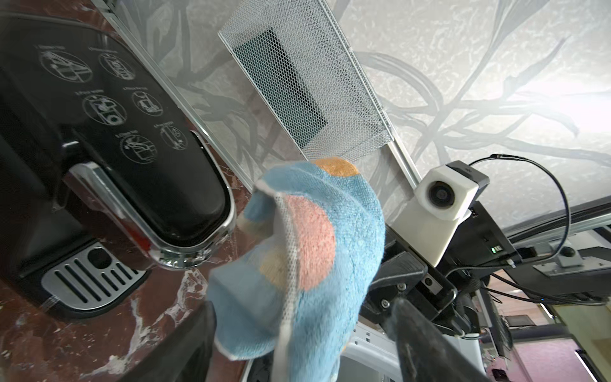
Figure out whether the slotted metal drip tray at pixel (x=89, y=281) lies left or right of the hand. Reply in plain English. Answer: Measured against the claw, the slotted metal drip tray at pixel (x=89, y=281) lies left.
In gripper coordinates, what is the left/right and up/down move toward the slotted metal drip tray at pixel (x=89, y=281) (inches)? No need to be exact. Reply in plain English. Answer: Aligning the claw with the slotted metal drip tray at pixel (x=89, y=281) in the gripper's own frame takes 10 inches to the left and 5 inches down.
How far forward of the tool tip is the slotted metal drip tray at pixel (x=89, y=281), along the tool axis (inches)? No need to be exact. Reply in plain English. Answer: Counting only the direction the gripper points, the slotted metal drip tray at pixel (x=89, y=281) is ahead of the jaw tips by 5 inches.
